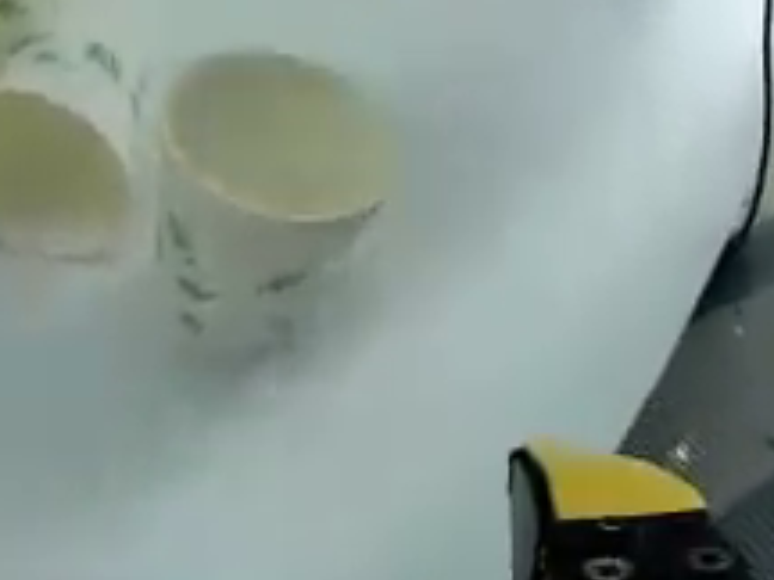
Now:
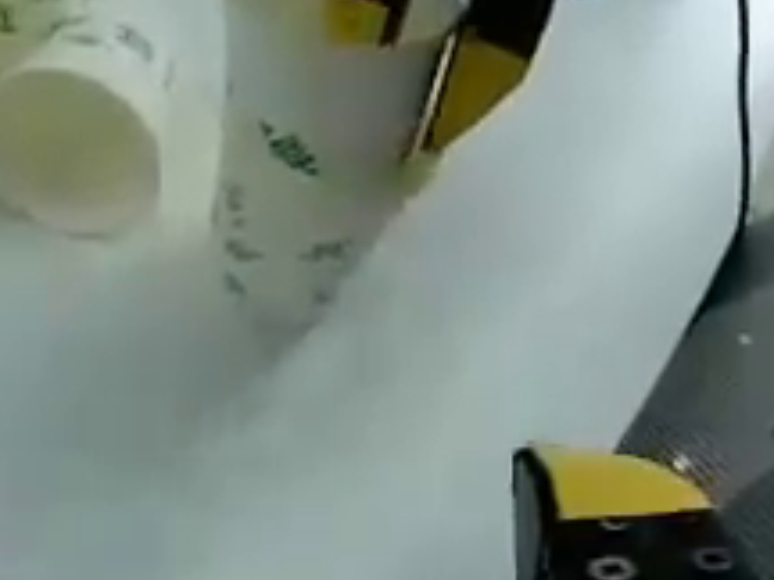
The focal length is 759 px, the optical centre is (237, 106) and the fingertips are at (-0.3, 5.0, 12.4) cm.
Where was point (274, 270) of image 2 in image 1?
[231, 306]
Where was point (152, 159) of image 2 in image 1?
[120, 181]
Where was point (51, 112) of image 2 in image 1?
[17, 134]
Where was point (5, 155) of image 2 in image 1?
out of view
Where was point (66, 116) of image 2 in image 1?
[32, 138]
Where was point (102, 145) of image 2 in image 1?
[70, 166]
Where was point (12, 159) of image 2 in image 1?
out of view
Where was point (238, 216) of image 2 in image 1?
[189, 255]
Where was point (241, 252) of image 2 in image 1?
[195, 289]
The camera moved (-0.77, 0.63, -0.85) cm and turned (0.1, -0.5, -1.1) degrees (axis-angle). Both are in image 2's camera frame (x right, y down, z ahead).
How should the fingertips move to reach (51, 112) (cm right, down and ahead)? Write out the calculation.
Same point in image 1: (17, 134)
Lens distortion: too large to triangulate
Estimated depth ≈ 26.1 cm
Right of the camera = (x − centre x) × depth ÷ focal length = (51 − 237) × 26.1 ÷ 759 = -6.4 cm
Down from the camera = (y − centre y) × depth ÷ focal length = (112 − 106) × 26.1 ÷ 759 = 0.2 cm
Offset = (right, down, depth) − fingertips = (-6.4, 0.2, 26.1) − (-0.3, 5.0, 12.4) = (-6.1, -4.8, 13.7) cm
Between the fingers? no
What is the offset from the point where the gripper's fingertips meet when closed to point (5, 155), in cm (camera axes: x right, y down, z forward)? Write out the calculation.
Same point in image 1: out of view, so can't triangulate
Estimated depth ≈ 27.3 cm
Right of the camera ≈ -8.6 cm
Down from the camera ≈ 1.8 cm
Offset = (right, down, depth) − fingertips = (-8.6, 1.8, 27.3) − (-0.3, 5.0, 12.4) = (-8.3, -3.2, 14.9) cm
Between the fingers? no
